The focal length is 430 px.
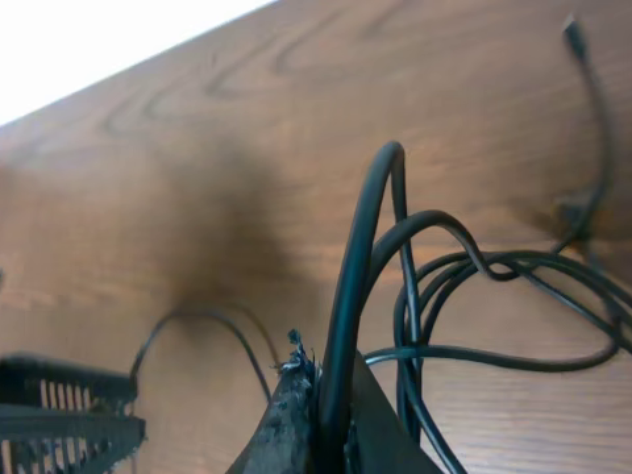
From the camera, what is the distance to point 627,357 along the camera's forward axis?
24.1 centimetres

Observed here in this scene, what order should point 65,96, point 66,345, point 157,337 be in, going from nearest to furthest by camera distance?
point 157,337 < point 66,345 < point 65,96

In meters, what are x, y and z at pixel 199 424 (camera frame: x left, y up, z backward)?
(0.100, -0.160, -0.364)

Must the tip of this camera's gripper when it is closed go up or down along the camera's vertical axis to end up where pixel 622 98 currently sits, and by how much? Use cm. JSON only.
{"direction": "up", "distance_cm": 12.8}

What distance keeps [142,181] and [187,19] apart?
212mm

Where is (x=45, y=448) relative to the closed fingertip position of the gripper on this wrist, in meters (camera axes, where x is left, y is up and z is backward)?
(0.123, -0.062, -0.098)

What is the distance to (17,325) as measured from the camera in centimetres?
54.3

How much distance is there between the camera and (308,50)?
44.3 cm

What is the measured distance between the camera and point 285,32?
0.470 meters

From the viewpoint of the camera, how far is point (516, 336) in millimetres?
271

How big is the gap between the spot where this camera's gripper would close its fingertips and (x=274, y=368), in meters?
0.264

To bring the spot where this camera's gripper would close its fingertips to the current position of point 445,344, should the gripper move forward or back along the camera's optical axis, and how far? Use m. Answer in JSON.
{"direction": "forward", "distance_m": 0.195}

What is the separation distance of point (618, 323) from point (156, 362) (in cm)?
37.5

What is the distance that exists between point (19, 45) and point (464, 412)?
28.10 inches

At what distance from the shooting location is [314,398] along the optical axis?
7.8 centimetres

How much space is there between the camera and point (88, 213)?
1.788 feet

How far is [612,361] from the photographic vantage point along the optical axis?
0.244m

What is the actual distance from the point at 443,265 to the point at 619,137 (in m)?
0.141

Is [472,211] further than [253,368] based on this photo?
No

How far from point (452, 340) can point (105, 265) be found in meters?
0.396

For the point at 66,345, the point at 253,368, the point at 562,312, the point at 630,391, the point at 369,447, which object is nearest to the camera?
the point at 369,447

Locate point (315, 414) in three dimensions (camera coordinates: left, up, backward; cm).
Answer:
(0.0, -3.0, -7.3)

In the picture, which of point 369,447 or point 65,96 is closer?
point 369,447

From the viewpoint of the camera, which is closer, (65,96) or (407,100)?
(407,100)

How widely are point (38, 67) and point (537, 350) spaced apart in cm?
74.1

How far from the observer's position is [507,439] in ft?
0.840

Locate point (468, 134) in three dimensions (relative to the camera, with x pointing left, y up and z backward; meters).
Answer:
(-0.118, 0.079, -0.330)
